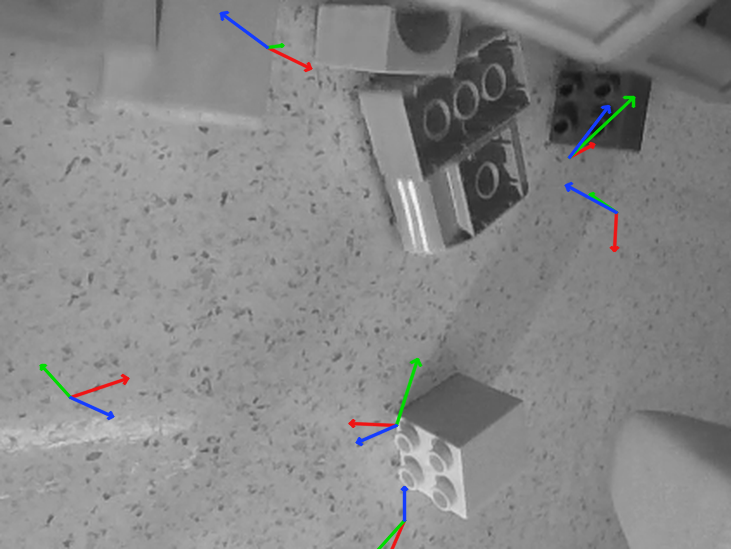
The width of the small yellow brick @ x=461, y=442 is 5.4 centimeters.
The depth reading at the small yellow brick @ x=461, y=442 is 24.1 centimeters.
